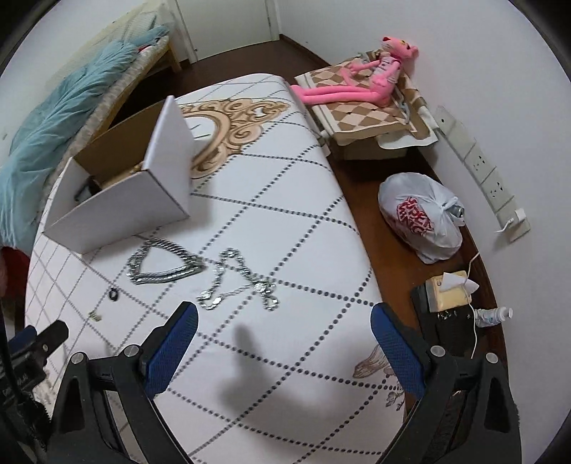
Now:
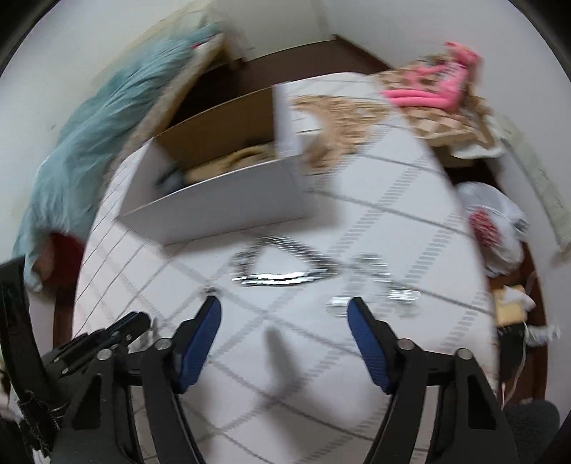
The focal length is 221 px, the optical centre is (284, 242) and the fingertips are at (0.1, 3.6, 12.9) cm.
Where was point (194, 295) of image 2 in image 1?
[103, 296]
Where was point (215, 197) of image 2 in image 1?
[106, 208]
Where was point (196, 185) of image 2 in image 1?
[92, 198]
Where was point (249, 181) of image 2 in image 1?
[126, 192]
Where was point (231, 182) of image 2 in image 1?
[116, 194]
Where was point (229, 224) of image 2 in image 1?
[124, 230]
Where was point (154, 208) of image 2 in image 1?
[67, 221]
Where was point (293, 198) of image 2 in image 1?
[168, 203]
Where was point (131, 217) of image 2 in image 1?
[52, 231]
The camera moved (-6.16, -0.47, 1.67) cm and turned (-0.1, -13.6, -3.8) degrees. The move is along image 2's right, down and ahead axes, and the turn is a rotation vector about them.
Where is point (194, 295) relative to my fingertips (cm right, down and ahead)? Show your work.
Match in image 1: (103, 296)
Lens distortion: too large to triangulate
Depth ≈ 19.0 cm
Right of the camera ≈ -8.4 cm
Down from the camera ≈ 4.9 cm
From the fingertips = (right, down, depth) - fingertips = (-8.4, 4.9, 19.0) - (0.1, 3.6, 12.9) = (-8.5, 1.3, 6.1) cm
If I closed now, would that point be between the fingertips? no
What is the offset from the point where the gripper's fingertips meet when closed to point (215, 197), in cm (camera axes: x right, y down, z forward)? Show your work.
Match in image 1: (106, 208)
Lens distortion: too large to triangulate
Depth ≈ 15.6 cm
Right of the camera ≈ -5.1 cm
Down from the camera ≈ -3.3 cm
From the fingertips = (right, down, depth) - fingertips = (-5.1, -3.3, 15.6) - (0.1, 3.6, 12.9) = (-5.2, -6.9, 2.7) cm
If I closed now, would that point be between the fingertips? no
